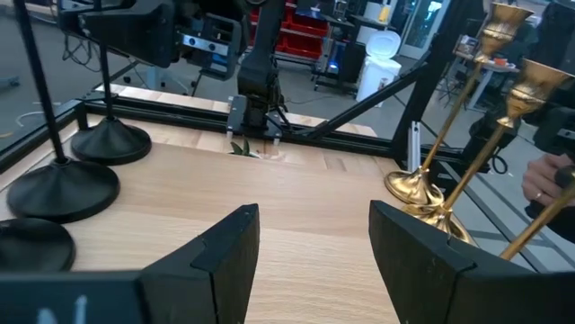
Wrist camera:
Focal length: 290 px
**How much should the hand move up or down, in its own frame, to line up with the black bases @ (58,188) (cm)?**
down 3.0 centimetres

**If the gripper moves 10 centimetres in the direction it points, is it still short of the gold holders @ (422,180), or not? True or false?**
true

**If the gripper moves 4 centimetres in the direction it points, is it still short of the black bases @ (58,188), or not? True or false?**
true

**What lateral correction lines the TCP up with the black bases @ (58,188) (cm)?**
left 17.3 centimetres

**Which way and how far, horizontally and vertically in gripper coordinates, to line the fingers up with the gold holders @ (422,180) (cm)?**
right 13.7 centimetres, then down 7.1 centimetres

